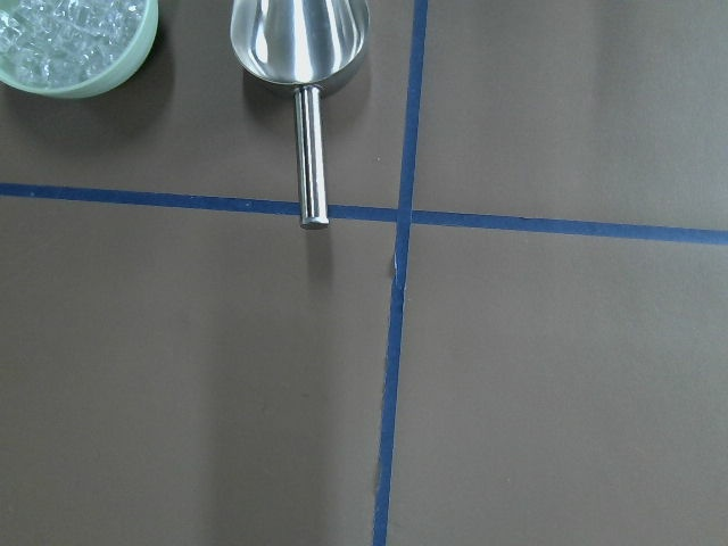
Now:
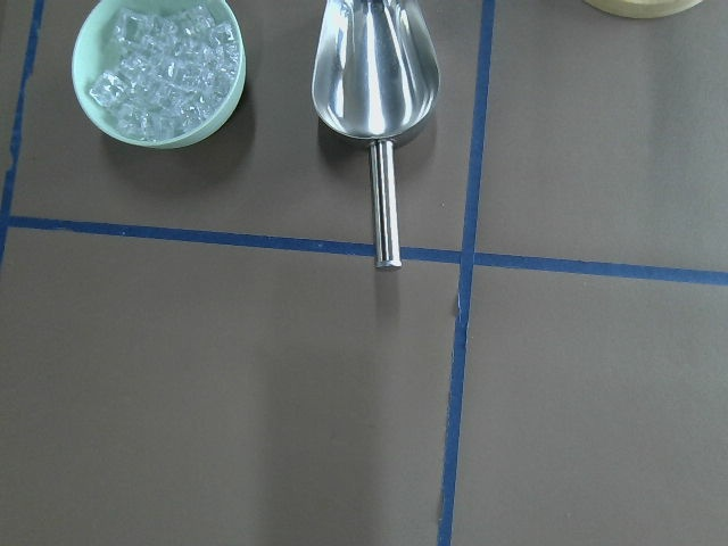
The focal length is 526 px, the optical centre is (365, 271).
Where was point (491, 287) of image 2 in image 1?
[429, 246]
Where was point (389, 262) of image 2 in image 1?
[314, 219]
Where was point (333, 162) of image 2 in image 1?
[261, 114]
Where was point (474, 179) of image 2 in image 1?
[411, 131]
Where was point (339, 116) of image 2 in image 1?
[261, 61]
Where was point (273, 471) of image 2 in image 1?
[202, 445]
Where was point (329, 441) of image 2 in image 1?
[260, 412]
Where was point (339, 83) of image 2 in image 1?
[261, 26]
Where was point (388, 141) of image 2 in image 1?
[314, 88]
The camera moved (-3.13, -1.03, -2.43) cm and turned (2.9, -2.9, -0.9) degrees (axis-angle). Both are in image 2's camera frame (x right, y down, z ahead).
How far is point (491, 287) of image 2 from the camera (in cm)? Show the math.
Match in image 1: (429, 246)
Lens distortion: small
With the camera's turn undone = (429, 246) rotated by (-2.9, 2.9, 0.9) degrees = (456, 274)
Shift in x = 456 - 491 = -35 px
Pixels from centre = 456 - 365 = 91 px
Depth = (focal length · move right - pixels from centre · move ahead) / shift = (526 · (-3.13) - 91 · (-2.43)) / (-35) = (-1646.38 - (-221.13)) / (-35) = -1425.25 / (-35) = 40.7 cm
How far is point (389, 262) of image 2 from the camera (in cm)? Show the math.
Match in image 1: (314, 219)
Lens distortion: small
With the camera's turn undone = (314, 219) rotated by (-2.9, 2.9, 0.9) degrees = (342, 245)
Shift in x = 342 - 389 = -47 px
Pixels from centre = 342 - 365 = -23 px
Depth = (focal length · move right - pixels from centre · move ahead) / shift = (526 · (-3.13) - (-23) · (-2.43)) / (-47) = (-1646.38 - 55.89) / (-47) = -1702.27 / (-47) = 36.2 cm
